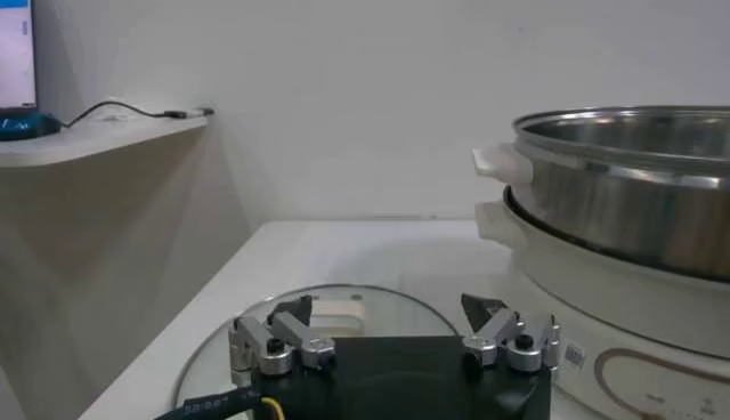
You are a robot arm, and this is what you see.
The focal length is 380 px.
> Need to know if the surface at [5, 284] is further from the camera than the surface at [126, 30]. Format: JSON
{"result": true}
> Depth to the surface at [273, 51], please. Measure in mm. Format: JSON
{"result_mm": 653}
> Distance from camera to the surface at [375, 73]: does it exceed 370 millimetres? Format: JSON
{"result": true}
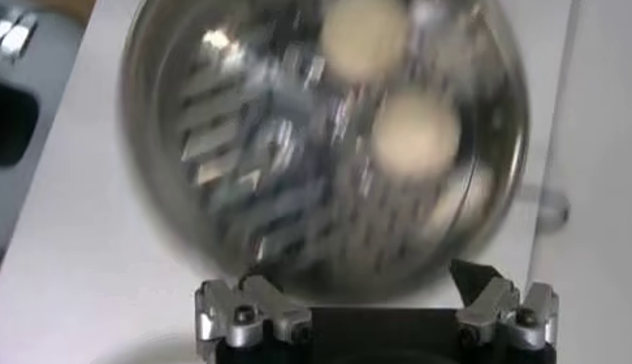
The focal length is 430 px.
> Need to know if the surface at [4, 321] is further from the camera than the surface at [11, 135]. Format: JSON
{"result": false}
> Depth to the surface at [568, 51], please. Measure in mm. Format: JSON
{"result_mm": 566}
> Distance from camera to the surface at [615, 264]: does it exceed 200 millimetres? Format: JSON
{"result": true}
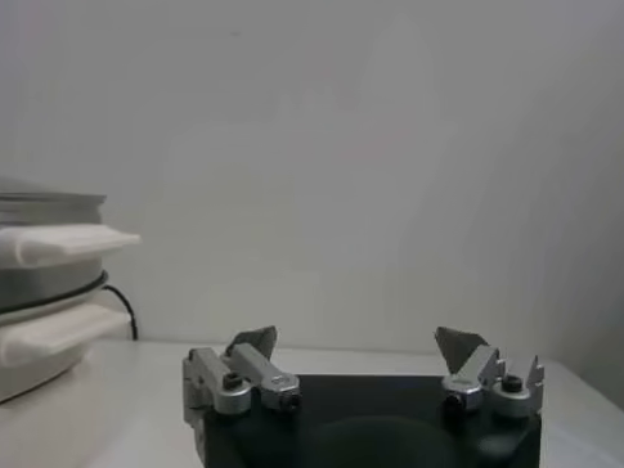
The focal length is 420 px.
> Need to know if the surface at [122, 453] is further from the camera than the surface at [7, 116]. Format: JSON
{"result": false}
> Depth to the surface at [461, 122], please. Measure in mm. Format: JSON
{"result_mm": 584}
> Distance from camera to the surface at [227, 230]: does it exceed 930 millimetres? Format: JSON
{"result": false}
